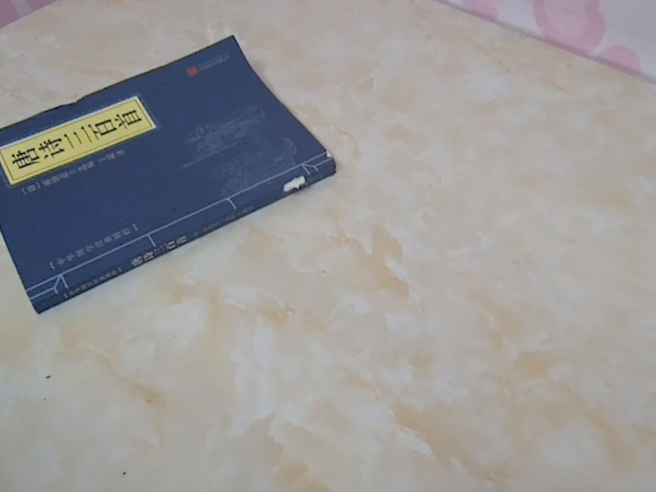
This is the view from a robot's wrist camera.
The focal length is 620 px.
distance camera point (293,273)
Reply in plain English.
Answer:
It's roughly 329 mm from the lens.
Tell me the distance between the camera and point (317,111). Reply in plain English.
Answer:
Depth: 426 mm.
i need the depth for point (47,417)
Reply in plain English.
Answer:
I'd estimate 273 mm.
How far is point (26,32) located from point (553,437)? Reply in plain English.
Answer:
I'd say 478 mm.
Along the viewing direction, how far away is point (553,437)? Reply in plain English.
Answer:
That's 261 mm.
Depth reading at point (26,32)? Reply in plain English.
Answer:
Somewhere near 509 mm.
Guess how far point (234,319) is from the lens. Reply in plain English.
Answer:
309 mm or so.
